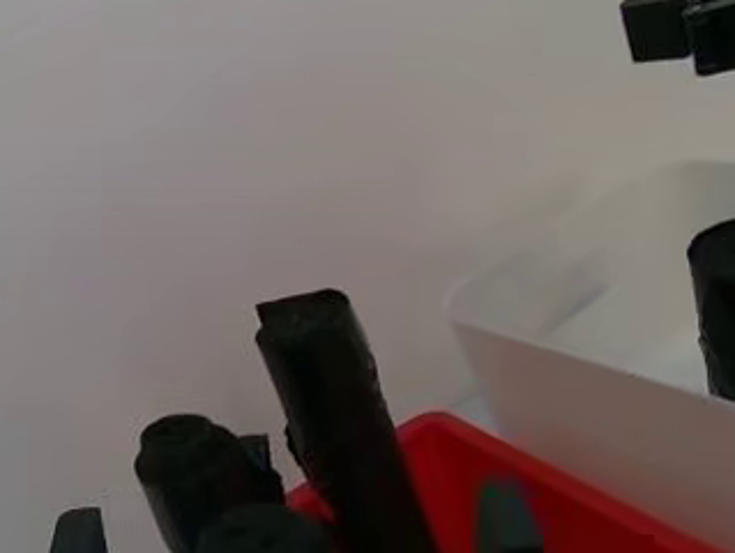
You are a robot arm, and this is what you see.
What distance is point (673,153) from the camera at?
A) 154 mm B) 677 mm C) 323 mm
B)
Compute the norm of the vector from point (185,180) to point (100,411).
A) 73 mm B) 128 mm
B)
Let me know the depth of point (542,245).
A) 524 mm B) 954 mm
A)
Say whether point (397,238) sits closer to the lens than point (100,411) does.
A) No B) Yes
A)
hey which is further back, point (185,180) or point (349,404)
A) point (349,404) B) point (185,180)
B)
